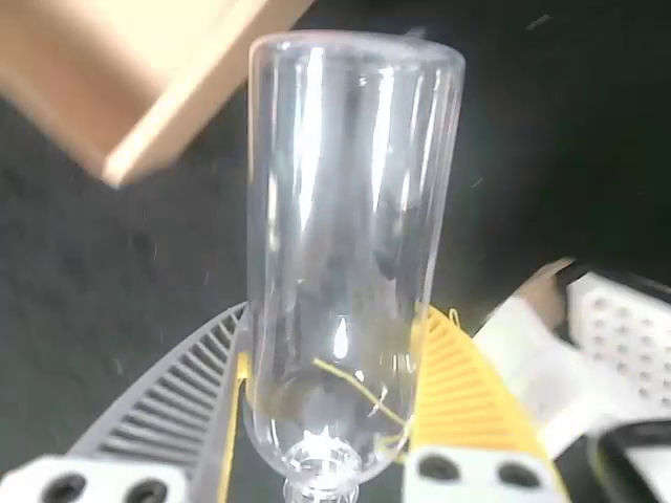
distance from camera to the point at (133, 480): 7cm
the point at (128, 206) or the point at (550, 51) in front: the point at (550, 51)
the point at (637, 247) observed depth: 21cm
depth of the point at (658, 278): 21cm
